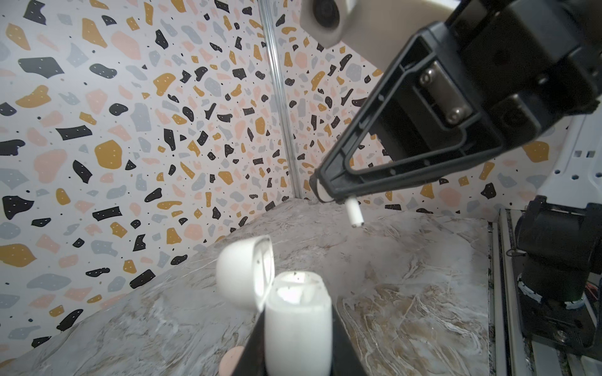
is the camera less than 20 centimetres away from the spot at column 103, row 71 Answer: no
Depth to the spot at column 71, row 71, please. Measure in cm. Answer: 45.9 centimetres
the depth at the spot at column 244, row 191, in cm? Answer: 83.9 centimetres
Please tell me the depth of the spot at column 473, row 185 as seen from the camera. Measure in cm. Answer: 62.3 centimetres
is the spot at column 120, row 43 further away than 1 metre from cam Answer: no
